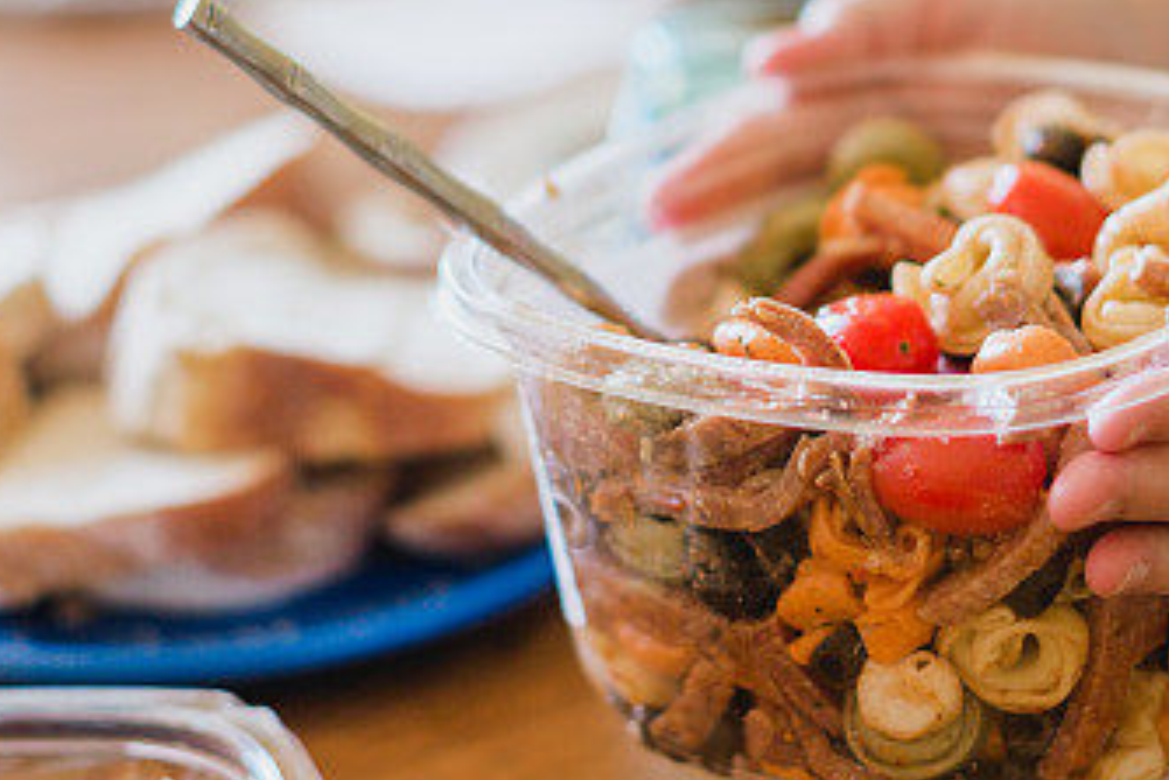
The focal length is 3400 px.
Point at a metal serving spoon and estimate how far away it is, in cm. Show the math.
Position in the image: (397, 159)
Edges: (180, 1), (670, 341)
Apparent size = √((670 − 180)² + (341 − 1)²) = 596 px
Actual size ≈ 13.6 cm
Depth = focal length × actual size ÷ apparent size = 3400 × 13.6 ÷ 596 = 77.6 cm
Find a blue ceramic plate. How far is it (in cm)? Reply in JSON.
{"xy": [71, 645], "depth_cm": 86.6}
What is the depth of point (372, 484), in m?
0.909
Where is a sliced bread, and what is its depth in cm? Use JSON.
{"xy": [138, 522], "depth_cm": 86.9}
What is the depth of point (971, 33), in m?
0.919
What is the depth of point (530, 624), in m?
0.897
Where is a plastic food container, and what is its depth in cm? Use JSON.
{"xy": [785, 470], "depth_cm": 72.7}
